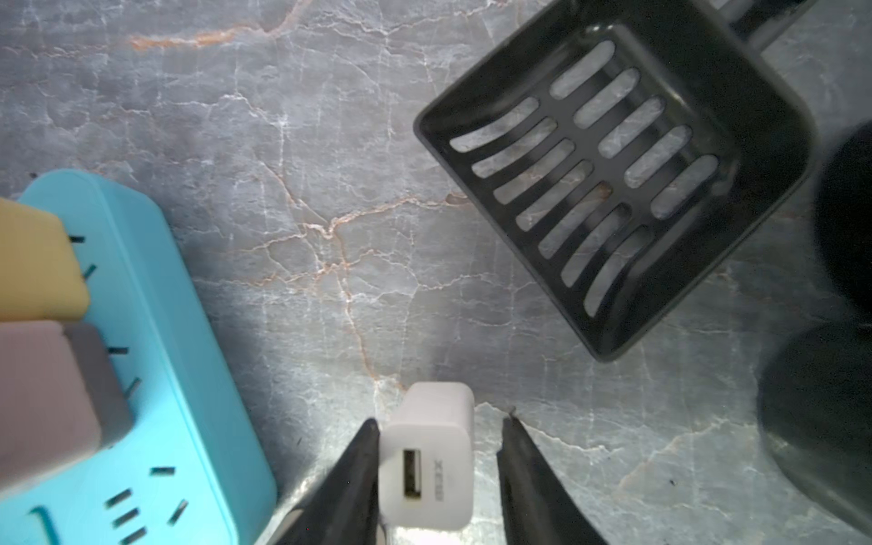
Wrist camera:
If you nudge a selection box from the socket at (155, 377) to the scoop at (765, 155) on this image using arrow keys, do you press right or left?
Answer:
right
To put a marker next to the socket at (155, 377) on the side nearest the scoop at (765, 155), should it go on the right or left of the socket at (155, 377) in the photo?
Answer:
right
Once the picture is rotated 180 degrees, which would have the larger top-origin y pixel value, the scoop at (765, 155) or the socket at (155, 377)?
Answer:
the scoop
